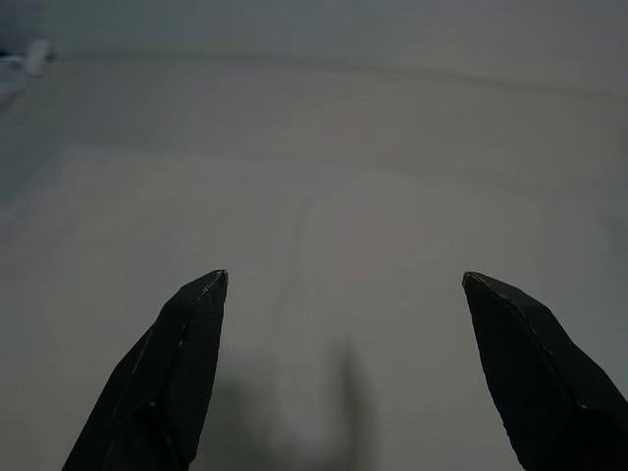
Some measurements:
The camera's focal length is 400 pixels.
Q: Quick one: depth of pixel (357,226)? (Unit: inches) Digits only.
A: 14.2
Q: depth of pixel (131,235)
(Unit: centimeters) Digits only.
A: 33.7
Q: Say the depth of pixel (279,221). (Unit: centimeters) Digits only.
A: 35.8
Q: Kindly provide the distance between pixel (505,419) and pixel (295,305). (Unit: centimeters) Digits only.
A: 21.8
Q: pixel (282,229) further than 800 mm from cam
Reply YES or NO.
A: NO
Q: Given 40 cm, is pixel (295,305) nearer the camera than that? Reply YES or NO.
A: YES
